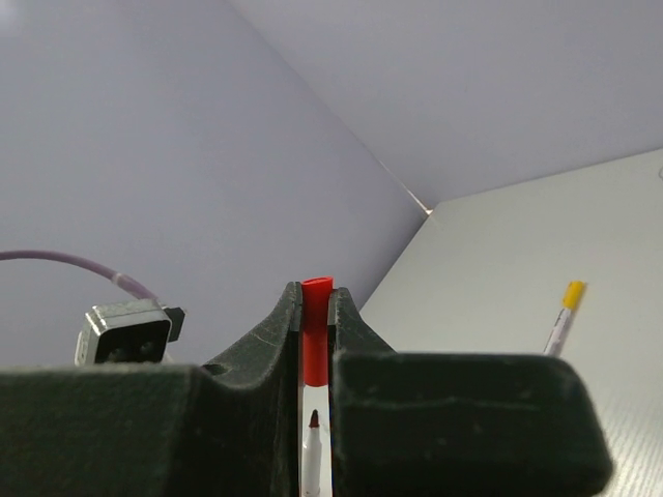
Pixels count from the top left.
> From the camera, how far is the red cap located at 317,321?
13.7 cm
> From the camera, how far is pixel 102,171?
70.3 cm
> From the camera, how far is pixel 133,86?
73.4 cm
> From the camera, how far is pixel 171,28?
77.2 cm
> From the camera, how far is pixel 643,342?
37.6 cm
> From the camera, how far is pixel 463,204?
85.5 cm
